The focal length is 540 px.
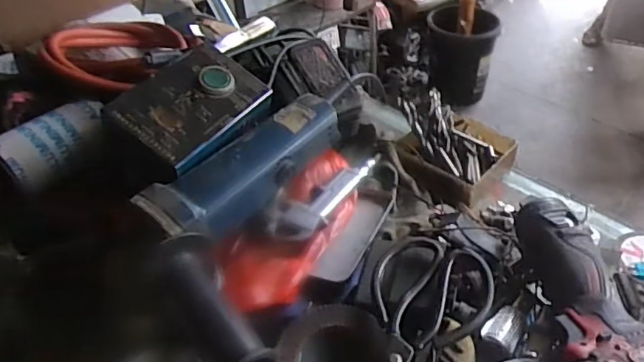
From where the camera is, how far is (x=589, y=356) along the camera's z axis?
1.271 ft

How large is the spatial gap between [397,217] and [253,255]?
0.154 m

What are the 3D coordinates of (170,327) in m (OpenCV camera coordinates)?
(-0.124, 0.121, 0.457)

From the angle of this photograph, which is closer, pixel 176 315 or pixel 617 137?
pixel 176 315

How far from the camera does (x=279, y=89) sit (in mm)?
603

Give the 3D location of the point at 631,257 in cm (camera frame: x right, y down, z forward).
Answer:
(30.6, 7.6, 52.1)

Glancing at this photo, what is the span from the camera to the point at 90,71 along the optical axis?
658 mm

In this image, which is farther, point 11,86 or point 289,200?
point 11,86

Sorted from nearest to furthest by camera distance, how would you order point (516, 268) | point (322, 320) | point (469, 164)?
point (322, 320) < point (516, 268) < point (469, 164)

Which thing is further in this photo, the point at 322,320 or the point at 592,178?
the point at 592,178

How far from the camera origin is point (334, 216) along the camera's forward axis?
1.786 ft

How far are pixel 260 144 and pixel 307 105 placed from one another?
0.232 feet

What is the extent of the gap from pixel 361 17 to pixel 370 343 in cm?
182.2

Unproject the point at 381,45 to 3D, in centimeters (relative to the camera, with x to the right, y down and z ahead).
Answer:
(25.2, -57.3, 227.0)

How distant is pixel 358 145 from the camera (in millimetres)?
631

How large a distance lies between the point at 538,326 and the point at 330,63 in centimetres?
35.3

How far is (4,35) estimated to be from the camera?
85.5 cm

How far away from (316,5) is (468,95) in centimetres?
75.7

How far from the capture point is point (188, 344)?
1.497 ft

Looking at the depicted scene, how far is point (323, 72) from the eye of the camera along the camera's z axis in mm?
609

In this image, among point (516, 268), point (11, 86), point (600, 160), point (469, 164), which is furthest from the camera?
point (600, 160)

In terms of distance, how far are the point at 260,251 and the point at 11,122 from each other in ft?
1.152

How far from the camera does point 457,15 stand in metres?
2.205
